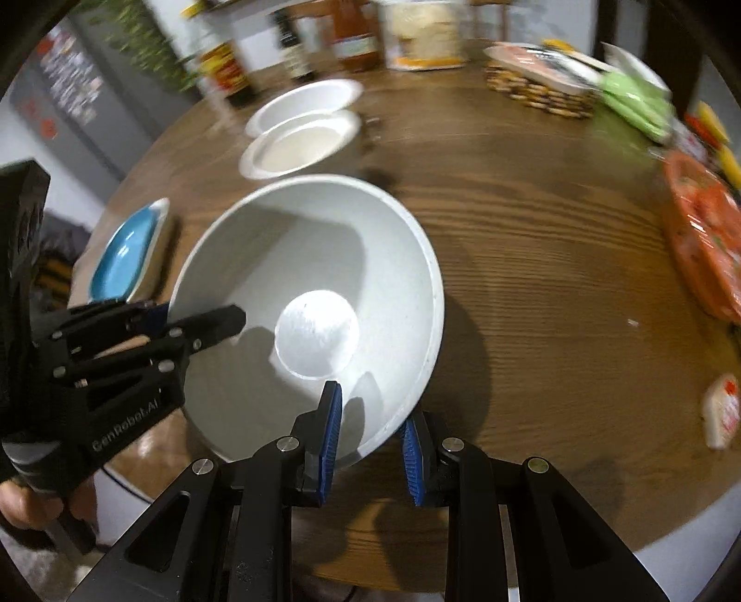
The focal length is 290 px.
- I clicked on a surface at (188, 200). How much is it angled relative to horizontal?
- 0 degrees
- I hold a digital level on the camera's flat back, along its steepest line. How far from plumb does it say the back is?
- 63 degrees
